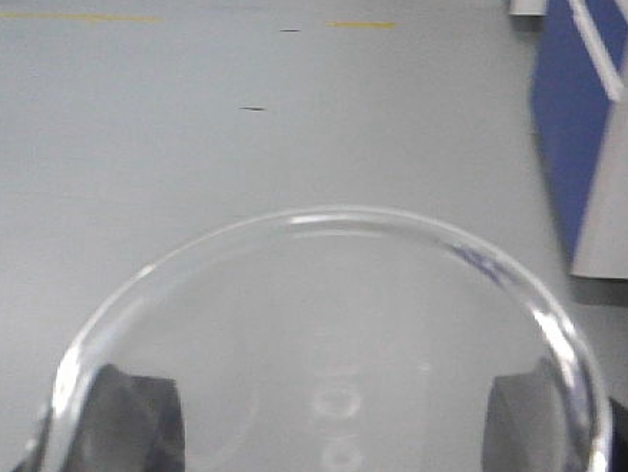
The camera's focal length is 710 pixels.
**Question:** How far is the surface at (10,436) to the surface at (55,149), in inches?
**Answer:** about 40.2in

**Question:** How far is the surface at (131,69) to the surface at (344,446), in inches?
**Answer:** about 100.7in

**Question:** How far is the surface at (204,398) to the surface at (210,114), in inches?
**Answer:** about 87.2in

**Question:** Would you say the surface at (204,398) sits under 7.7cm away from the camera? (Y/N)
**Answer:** N

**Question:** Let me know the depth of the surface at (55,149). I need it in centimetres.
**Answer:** about 211.8cm

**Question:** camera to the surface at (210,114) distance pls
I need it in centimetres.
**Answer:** about 226.6cm

